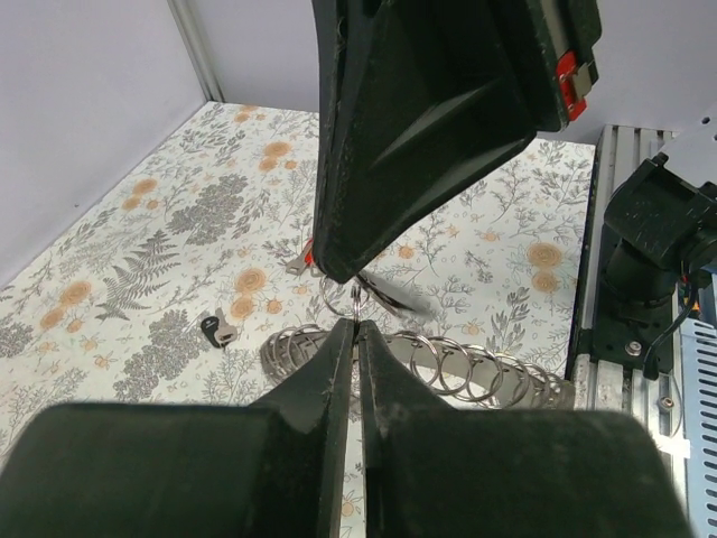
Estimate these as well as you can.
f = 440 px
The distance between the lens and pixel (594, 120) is 66 cm.
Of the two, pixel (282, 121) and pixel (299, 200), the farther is pixel (282, 121).
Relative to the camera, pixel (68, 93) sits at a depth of 64 cm.
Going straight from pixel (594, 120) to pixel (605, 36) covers 12 cm.
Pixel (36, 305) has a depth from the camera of 56 cm.
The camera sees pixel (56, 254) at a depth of 62 cm.
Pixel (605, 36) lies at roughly 58 cm from the camera.
